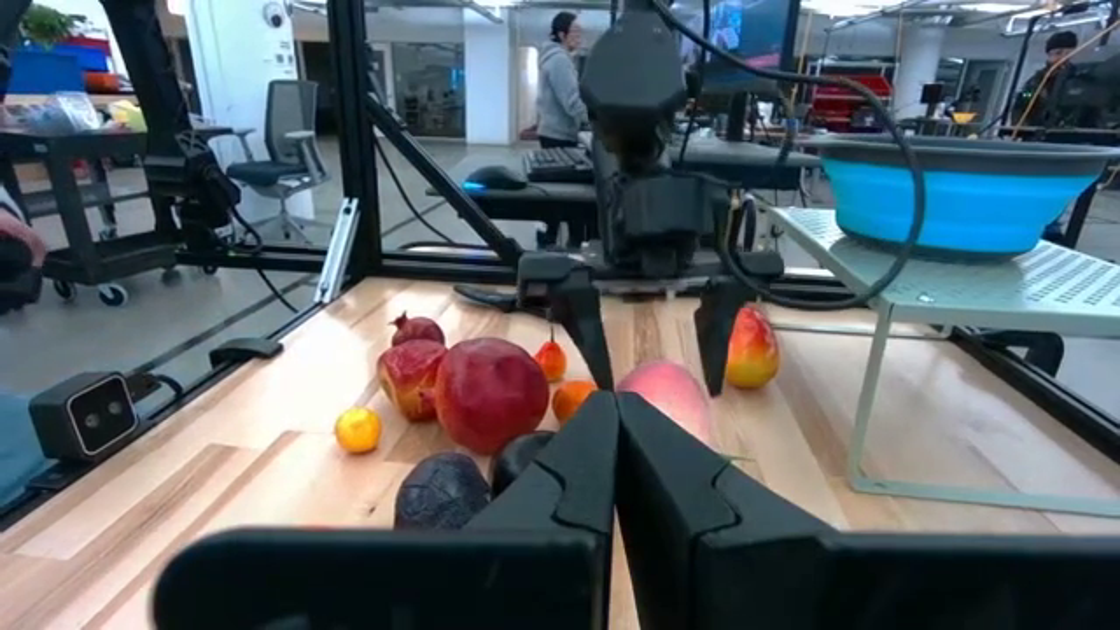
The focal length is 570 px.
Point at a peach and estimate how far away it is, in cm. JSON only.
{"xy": [658, 378], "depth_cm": 36.8}
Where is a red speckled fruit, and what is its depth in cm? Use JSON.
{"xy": [492, 385], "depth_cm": 38.0}
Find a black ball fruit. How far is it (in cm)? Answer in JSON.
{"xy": [445, 490], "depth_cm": 28.8}
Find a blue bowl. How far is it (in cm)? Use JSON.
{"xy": [1001, 184], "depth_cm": 36.6}
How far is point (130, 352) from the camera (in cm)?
231.7
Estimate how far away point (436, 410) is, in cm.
39.7
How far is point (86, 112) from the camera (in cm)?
247.7
